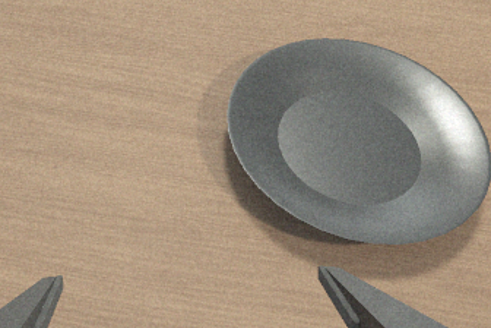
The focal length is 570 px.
Give me the range from the camera to the plate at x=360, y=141. Say it as you would aloud. -> Fifteen inches.
Is the fingertip distance to pixel x=436, y=179 shorter than 20 inches? -> Yes.
Is the gripper currently to the right of the plate, so that it must move left? -> No.
